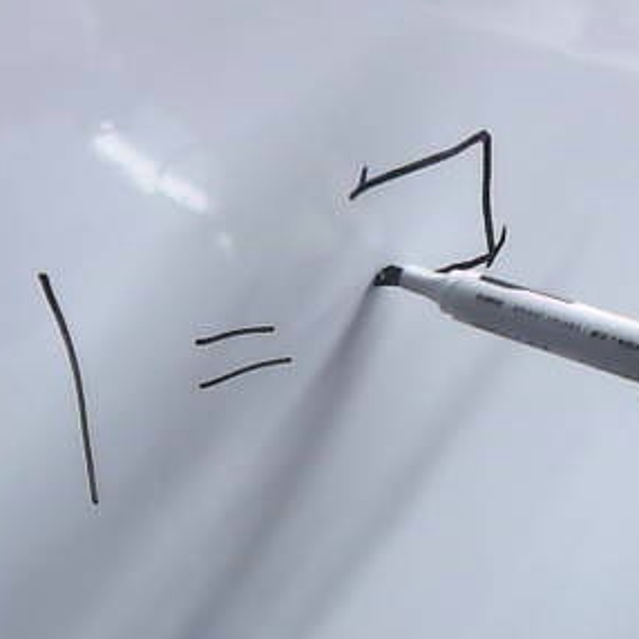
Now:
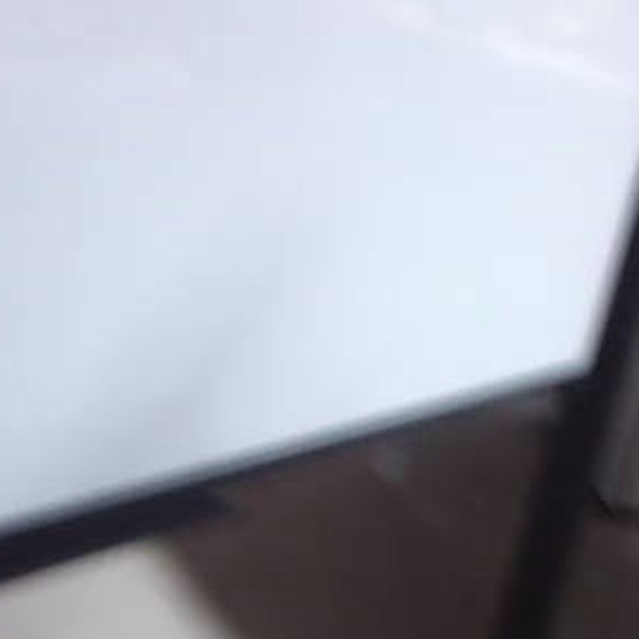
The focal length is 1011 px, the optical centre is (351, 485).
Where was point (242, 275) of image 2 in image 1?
out of view
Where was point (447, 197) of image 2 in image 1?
[635, 527]
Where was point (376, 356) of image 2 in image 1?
out of view
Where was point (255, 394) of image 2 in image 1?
out of view
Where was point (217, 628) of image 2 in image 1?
out of view
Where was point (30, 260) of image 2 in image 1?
out of view
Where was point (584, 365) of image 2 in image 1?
out of view
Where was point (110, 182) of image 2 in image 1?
out of view
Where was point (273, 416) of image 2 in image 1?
out of view
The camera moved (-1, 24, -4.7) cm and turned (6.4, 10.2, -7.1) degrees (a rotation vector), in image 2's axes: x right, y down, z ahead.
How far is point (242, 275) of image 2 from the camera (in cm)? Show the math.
In image 1: out of view, so can't triangulate
Estimated depth ~ 48.0 cm
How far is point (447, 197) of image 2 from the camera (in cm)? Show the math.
In image 1: (635, 527)
Lens distortion: small
Without the rotation = (635, 527) rotated by (-6.4, -10.2, 7.1) degrees = (437, 661)
Disparity in y = 661 - 197 = 464 px
Pixels from centre = 661 - 485 = 176 px
Depth = (focal length * move down - pixels from centre * move ahead) / disparity = (1011 * 24 - 176 * (-4.7)) / 464 = (24264 - (-827.2)) / 464 = 25091.2 / 464 = 54.1 cm
